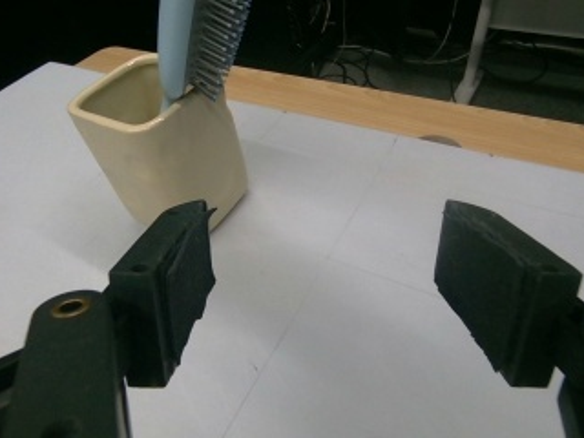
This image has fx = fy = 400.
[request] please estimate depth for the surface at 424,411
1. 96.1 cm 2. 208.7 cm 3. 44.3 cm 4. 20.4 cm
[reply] 4
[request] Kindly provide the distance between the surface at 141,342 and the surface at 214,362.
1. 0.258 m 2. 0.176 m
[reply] 2
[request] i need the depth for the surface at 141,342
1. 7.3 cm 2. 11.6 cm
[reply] 1
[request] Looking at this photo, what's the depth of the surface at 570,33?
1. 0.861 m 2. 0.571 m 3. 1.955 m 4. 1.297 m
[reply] 4
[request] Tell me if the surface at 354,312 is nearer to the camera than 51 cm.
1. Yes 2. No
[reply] 1
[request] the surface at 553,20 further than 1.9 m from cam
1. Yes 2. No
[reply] 2
